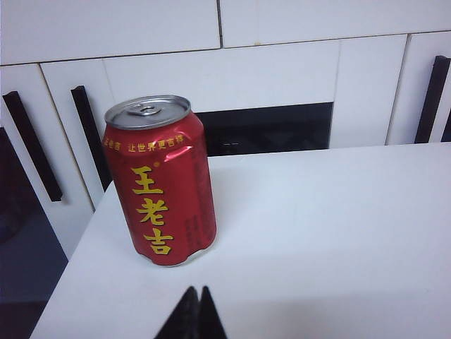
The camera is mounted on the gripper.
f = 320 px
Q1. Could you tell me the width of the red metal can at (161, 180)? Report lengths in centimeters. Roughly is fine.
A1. about 6cm

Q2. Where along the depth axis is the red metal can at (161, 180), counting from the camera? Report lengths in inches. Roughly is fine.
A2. about 8in

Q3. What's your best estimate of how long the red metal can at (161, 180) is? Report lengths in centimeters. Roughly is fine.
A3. about 12cm

